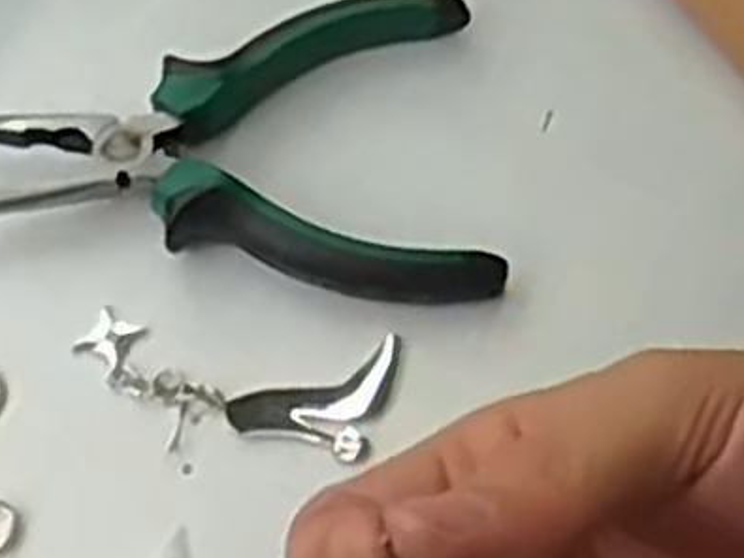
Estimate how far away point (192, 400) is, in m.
0.337
